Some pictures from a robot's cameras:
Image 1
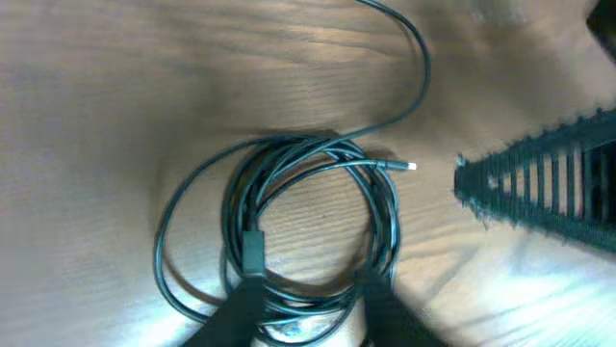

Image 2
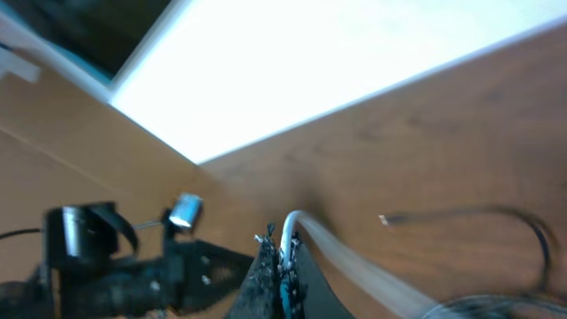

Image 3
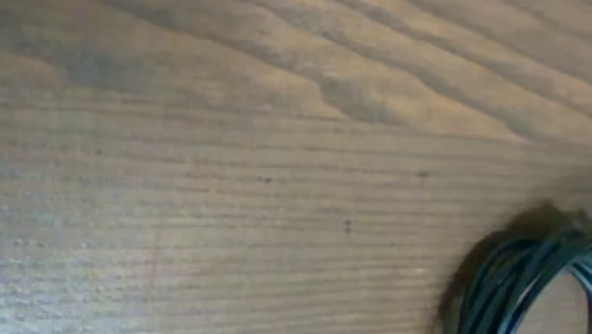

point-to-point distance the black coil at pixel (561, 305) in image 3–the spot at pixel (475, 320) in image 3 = 69mm.
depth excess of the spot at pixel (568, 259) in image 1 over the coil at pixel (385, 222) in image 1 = 72mm.
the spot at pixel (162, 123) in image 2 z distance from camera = 923mm.
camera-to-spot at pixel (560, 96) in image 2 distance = 358mm.
